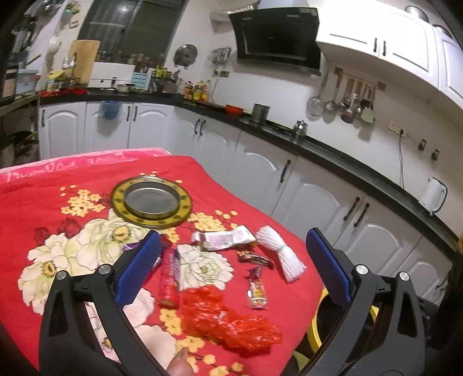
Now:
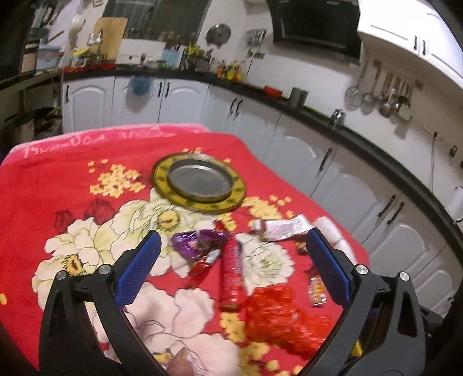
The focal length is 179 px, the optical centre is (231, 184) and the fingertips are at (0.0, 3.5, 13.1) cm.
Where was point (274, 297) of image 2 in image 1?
[201, 296]
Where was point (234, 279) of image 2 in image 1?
[168, 279]
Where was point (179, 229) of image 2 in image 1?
[129, 241]
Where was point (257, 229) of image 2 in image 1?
[197, 240]
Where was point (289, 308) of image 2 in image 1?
[213, 306]
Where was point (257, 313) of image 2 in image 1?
[185, 308]
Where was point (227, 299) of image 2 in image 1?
[162, 296]
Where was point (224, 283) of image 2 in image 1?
[161, 283]
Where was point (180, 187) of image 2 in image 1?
[133, 207]
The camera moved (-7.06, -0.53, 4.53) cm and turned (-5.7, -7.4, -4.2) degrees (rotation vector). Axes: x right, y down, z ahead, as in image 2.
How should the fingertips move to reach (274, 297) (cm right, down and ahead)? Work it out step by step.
Match in image 1: (201, 296)
Lens distortion: too large to triangulate
Estimated depth ~ 16.7 cm
Right of the camera ~ 4.9 cm
Down from the camera ~ 12.8 cm
From the fingertips = (right, down, depth) - fingertips = (4.9, 12.8, 16.7) - (0.0, 3.5, 13.1) = (4.9, 9.3, 3.6) cm
Would the fingertips close on that exact spot? no
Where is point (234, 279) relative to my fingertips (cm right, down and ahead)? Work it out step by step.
Match in image 1: (168, 279)
Lens distortion: too large to triangulate
Estimated depth ~ 18.5 cm
Right of the camera ~ 0.4 cm
Down from the camera ~ 11.0 cm
From the fingertips = (right, down, depth) - fingertips = (0.4, 11.0, 18.5) - (0.0, 3.5, 13.1) = (0.4, 7.5, 5.4) cm
Would the fingertips close on that exact spot? no
